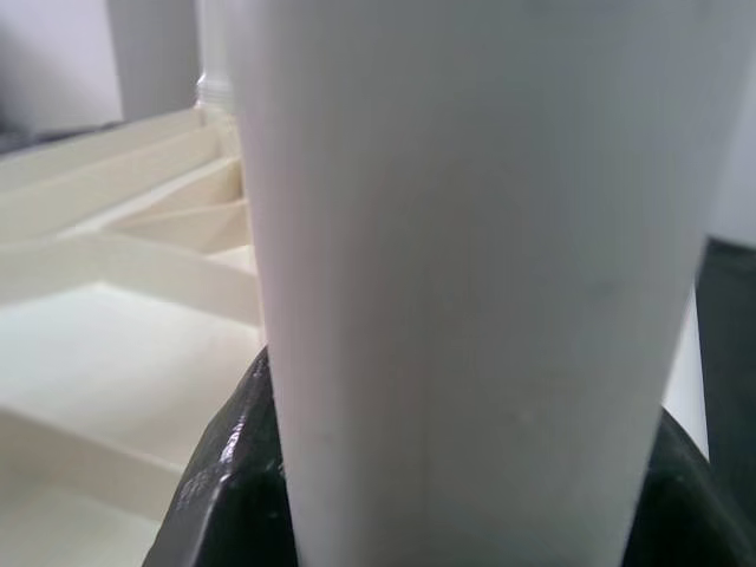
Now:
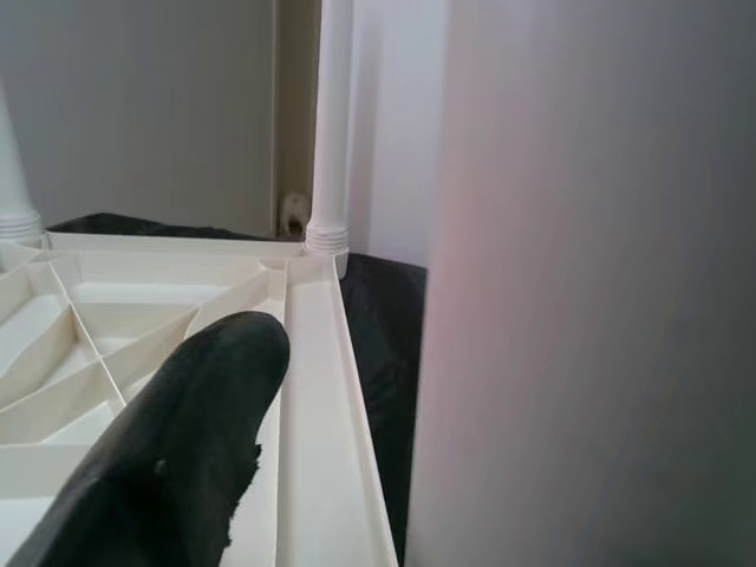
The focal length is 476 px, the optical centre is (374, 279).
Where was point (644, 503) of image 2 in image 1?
out of view
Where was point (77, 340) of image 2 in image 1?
[238, 195]
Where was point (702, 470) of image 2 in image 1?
out of view
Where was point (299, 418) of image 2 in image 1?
hidden
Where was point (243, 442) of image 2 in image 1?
on the gripper
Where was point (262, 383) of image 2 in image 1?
on the gripper
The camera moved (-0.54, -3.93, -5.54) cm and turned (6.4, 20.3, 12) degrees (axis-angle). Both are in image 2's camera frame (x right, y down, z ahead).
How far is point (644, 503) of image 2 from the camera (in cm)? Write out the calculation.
Same point in image 1: out of view, so can't triangulate
Depth ≈ 6.4 cm
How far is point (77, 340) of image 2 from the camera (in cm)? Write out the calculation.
Same point in image 1: (238, 195)
Lens distortion: small
Without the rotation = (238, 195) rotated by (-6.4, -20.3, -12) degrees = (16, 294)
Disparity in x = 16 - 77 = -61 px
Pixels from centre = 16 - 374 = -358 px
Depth = (focal length · move right - pixels from centre · move ahead) / disparity = (476 · (-0.54) - (-358) · (-5.54)) / (-61) = (-257.04 - 1983.32) / (-61) = -2240.36 / (-61) = 36.7 cm
